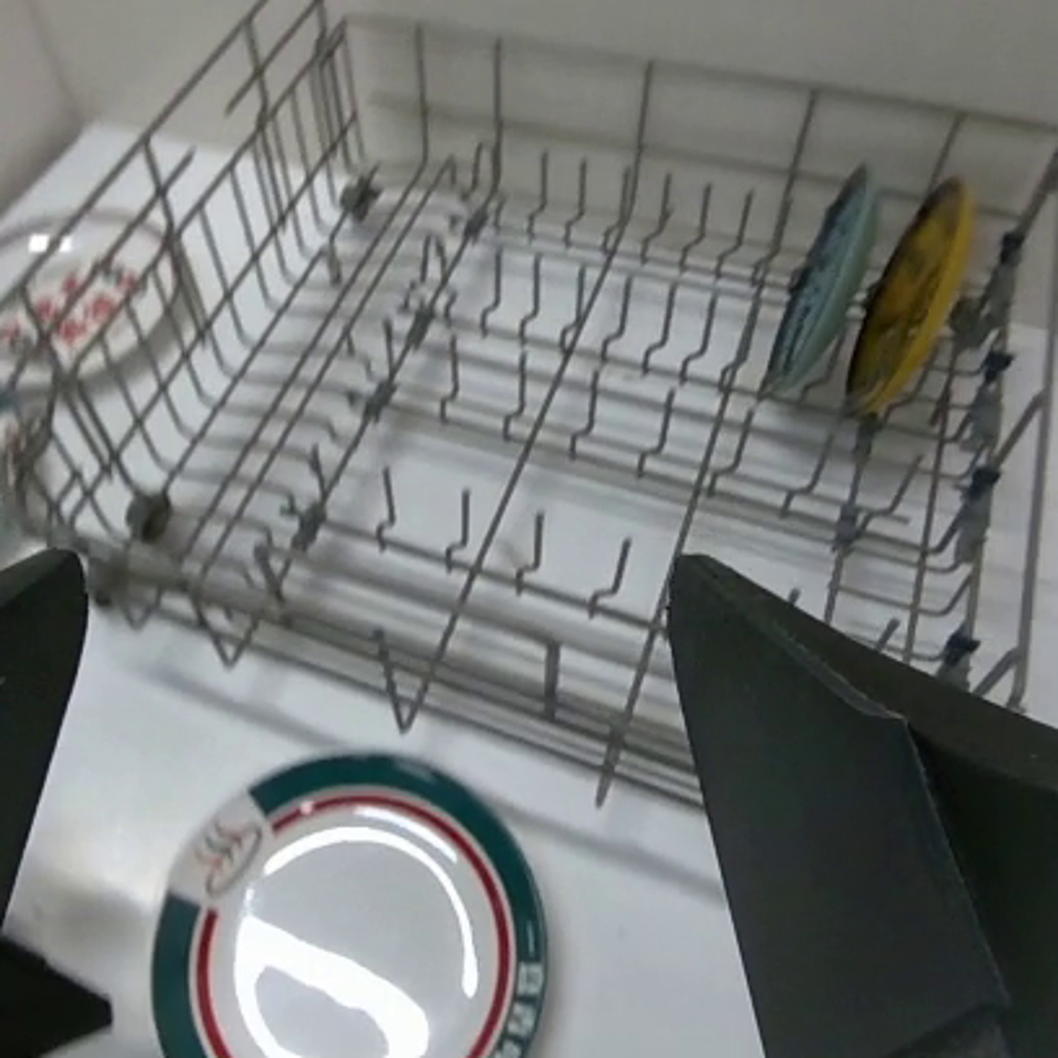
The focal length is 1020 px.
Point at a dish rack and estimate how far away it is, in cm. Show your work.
Location: (436, 403)
Edges: (440, 708), (655, 61)
Apparent size = sqrt((655 - 440)^2 + (708 - 61)^2) = 682 px
Physical size ≈ 45.2 cm
Depth = focal length * physical size / apparent size = 1020 * 45.2 / 682 = 67.6 cm
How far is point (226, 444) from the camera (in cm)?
71.6
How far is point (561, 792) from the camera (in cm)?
55.5
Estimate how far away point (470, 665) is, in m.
0.599
